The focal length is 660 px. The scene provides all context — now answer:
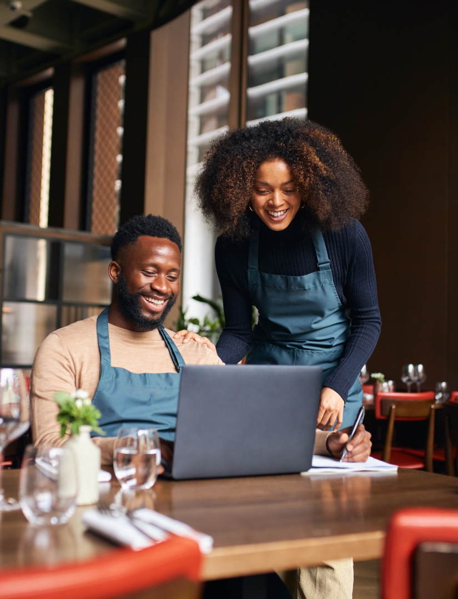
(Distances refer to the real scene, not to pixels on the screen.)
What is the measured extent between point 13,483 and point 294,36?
242 inches

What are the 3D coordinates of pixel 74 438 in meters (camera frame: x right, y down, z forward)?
(-0.27, 0.25, 1.16)

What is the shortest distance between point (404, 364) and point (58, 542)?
4.83 m

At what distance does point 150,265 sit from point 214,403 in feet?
2.47

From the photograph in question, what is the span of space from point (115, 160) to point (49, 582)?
7.82 metres

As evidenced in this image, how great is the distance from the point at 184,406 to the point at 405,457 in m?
3.14

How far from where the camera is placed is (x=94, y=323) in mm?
1868

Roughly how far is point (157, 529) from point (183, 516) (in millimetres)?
117

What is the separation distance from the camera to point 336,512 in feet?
3.63

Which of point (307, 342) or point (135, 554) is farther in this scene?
point (307, 342)

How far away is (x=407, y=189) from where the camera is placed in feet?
18.1

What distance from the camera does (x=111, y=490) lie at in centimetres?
120

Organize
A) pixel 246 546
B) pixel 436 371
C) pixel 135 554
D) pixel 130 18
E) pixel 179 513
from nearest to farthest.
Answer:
pixel 135 554, pixel 246 546, pixel 179 513, pixel 436 371, pixel 130 18

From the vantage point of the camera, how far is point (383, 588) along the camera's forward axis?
0.73 meters

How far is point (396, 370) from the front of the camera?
5500 mm

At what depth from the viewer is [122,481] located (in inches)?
46.4

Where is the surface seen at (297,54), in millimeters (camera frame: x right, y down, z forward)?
(684, -2441, 6520)

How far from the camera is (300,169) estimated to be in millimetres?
1906

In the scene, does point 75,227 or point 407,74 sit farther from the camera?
point 75,227

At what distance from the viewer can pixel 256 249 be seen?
210 centimetres

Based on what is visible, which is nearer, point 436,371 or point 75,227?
point 436,371

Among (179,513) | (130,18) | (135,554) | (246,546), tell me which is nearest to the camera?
(135,554)

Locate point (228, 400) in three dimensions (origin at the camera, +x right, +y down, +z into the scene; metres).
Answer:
(0.00, 0.19, 1.27)
